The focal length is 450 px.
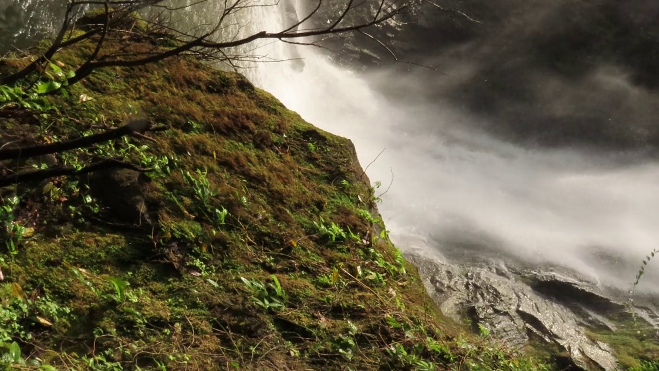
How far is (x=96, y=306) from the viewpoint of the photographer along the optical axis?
2.11m

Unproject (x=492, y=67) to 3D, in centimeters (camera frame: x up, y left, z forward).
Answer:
(352, -487, 1349)

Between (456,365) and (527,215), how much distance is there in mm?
7729

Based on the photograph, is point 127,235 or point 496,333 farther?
point 496,333

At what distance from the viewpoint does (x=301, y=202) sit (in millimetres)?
3508

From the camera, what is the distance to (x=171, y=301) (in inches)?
91.3

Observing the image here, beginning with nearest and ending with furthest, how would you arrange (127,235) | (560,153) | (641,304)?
(127,235) < (641,304) < (560,153)

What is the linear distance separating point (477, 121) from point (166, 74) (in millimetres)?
10904

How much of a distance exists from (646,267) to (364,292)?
799 cm

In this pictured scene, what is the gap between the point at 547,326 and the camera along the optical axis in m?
5.81

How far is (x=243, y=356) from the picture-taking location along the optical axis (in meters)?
2.24

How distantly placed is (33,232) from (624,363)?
6156mm

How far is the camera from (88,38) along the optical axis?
3501mm

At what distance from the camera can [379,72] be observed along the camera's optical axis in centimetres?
1295

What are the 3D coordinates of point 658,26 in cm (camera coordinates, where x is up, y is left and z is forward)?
(440, -910, 1259)

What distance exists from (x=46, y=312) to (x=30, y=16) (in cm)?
307

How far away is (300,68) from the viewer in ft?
33.4

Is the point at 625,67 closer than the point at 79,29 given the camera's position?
No

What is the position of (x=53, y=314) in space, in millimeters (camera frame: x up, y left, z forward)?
(-576, 1230, 1981)

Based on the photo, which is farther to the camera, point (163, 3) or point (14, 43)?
point (163, 3)

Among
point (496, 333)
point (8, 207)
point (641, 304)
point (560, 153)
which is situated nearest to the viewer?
point (8, 207)

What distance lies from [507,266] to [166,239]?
255 inches

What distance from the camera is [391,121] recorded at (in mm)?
11666
